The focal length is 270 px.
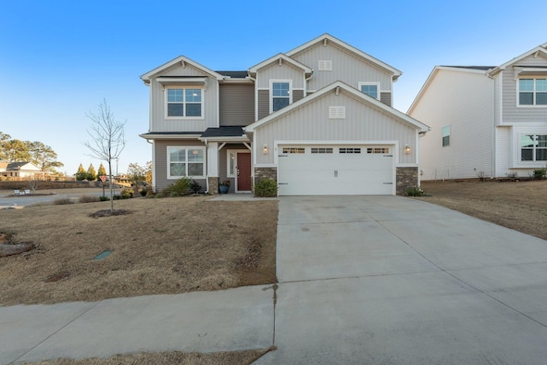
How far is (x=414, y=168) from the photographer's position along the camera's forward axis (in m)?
12.0

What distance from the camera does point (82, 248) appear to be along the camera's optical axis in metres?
5.88

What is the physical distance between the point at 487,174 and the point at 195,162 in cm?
1710

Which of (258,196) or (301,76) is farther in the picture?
(301,76)

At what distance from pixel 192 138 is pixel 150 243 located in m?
9.20

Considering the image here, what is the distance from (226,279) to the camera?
4383mm

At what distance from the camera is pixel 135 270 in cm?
482

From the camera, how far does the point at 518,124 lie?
14.9 meters

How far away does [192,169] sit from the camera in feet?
48.6

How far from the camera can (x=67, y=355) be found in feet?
8.78

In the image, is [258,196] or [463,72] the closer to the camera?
[258,196]

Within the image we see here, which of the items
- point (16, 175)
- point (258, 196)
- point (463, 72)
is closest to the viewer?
point (258, 196)

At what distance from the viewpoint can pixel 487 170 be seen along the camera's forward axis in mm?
15843

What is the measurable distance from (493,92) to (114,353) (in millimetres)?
20514

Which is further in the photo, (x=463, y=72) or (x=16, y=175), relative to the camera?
(x=16, y=175)

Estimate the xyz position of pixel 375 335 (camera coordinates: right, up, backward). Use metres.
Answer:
(1.05, -1.58, -2.72)

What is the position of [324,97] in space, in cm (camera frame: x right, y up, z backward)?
(226, 375, -1192)

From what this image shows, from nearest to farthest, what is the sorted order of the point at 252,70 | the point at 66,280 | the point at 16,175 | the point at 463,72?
the point at 66,280 < the point at 252,70 < the point at 463,72 < the point at 16,175

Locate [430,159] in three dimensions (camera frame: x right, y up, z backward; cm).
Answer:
(1311, 190, -2208)

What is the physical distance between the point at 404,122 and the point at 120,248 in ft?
38.5

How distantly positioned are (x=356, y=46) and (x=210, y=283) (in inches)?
603

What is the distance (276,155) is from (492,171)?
519 inches

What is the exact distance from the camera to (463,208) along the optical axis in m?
8.43
